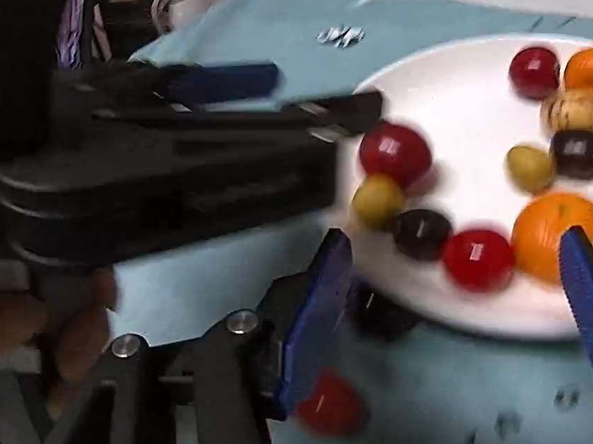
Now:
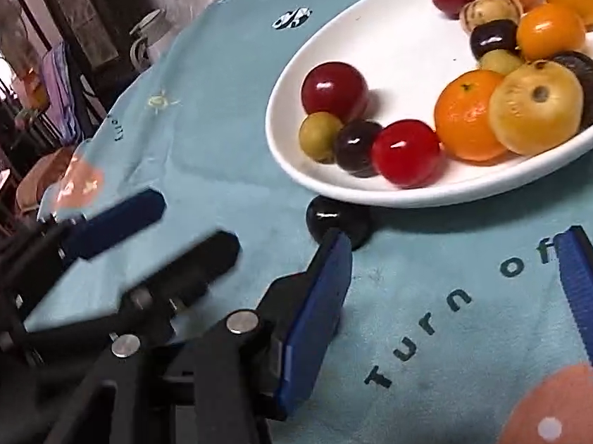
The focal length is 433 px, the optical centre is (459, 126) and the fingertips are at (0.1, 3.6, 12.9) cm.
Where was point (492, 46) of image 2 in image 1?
[575, 157]
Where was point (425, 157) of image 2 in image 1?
[498, 271]
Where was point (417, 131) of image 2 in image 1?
[495, 242]
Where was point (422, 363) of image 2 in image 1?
out of view
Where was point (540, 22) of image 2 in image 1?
out of view
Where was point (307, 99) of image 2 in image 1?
[367, 158]
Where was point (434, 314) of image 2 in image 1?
[480, 437]
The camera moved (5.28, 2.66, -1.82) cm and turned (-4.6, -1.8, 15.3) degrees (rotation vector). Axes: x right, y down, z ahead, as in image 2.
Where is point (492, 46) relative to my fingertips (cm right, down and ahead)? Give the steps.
Match in image 1: (575, 157)
Lens distortion: small
Corrected for the turn = (575, 157) rotated by (4.6, 1.8, -15.3) degrees = (589, 89)
Disparity in x = 589 - 492 = 97 px
Pixels from centre = 589 - 459 = 130 px
Depth = (focal length · move right - pixels from centre · move ahead) / disparity = (433 · 5.28 - 130 · (-1.82)) / 97 = (2286.24 - (-236.6)) / 97 = 2522.84 / 97 = 26.0 cm
Right of the camera = (x - centre x) · depth / focal length = (492 - 459) · 26.0 / 433 = 2.0 cm
Down from the camera = (y - centre y) · depth / focal length = (46 - 126) · 26.0 / 433 = -4.8 cm
From the fingertips = (right, down, depth) - fingertips = (2.0, -4.8, 26.0) - (0.1, 3.6, 12.9) = (1.9, -8.4, 13.1) cm
Would closing now pinch that exact spot? no
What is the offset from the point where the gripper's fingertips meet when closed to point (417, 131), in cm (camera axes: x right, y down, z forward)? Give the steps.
Match in image 1: (495, 242)
Lens distortion: small
Corrected for the turn = (495, 242) rotated by (4.6, 1.8, -15.3) degrees = (532, 191)
Disparity in x = 532 - 417 = 115 px
Pixels from centre = 532 - 459 = 73 px
Depth = (focal length · move right - pixels from centre · move ahead) / disparity = (433 · 5.28 - 73 · (-1.82)) / 115 = (2286.24 - (-132.86)) / 115 = 2419.1 / 115 = 21.0 cm
Right of the camera = (x - centre x) · depth / focal length = (417 - 459) · 21.0 / 433 = -2.0 cm
Down from the camera = (y - centre y) · depth / focal length = (131 - 126) · 21.0 / 433 = 0.2 cm
From the fingertips = (right, down, depth) - fingertips = (-2.0, 0.2, 21.0) - (0.1, 3.6, 12.9) = (-2.1, -3.4, 8.1) cm
Would closing now pinch that exact spot? no
